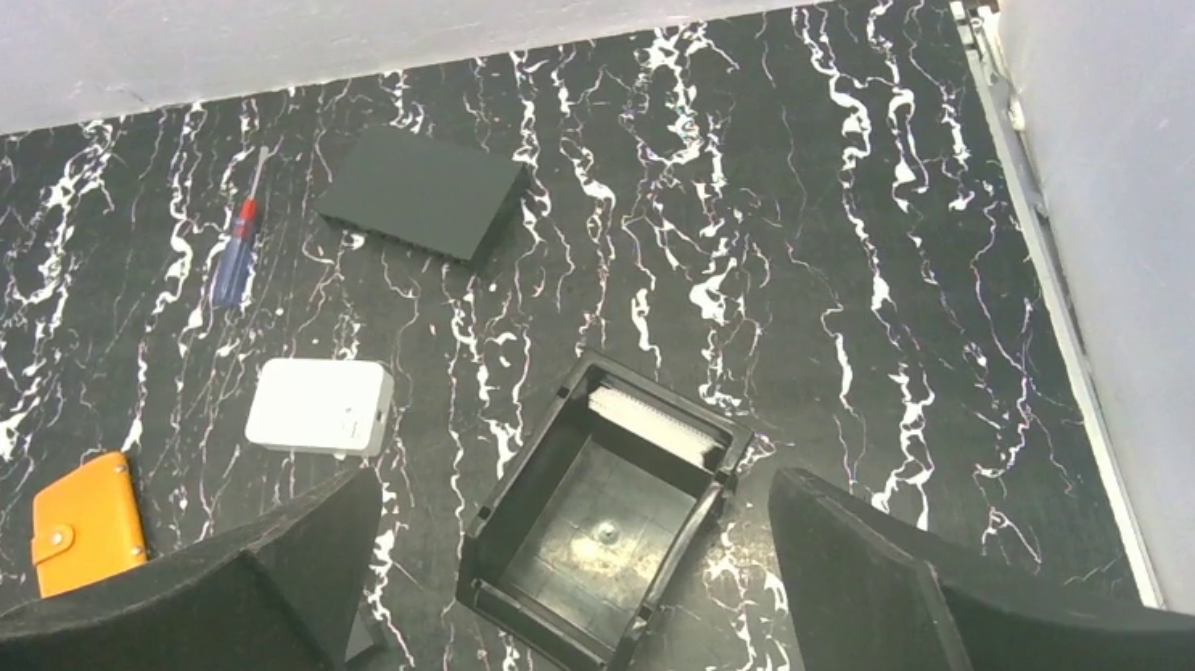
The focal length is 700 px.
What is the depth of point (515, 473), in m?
0.429
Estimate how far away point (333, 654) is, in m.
0.122
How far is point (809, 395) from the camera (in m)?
0.498
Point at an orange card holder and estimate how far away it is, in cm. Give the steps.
Position in the image: (86, 515)
Edge pixels: (35, 535), (136, 510)
Span in the image = sqrt((136 - 35)^2 + (535 - 510)^2) = 104 px
Real span: about 8.4 cm
Depth = focal length * real span / span in the image = 700 * 8.4 / 104 = 56.5 cm
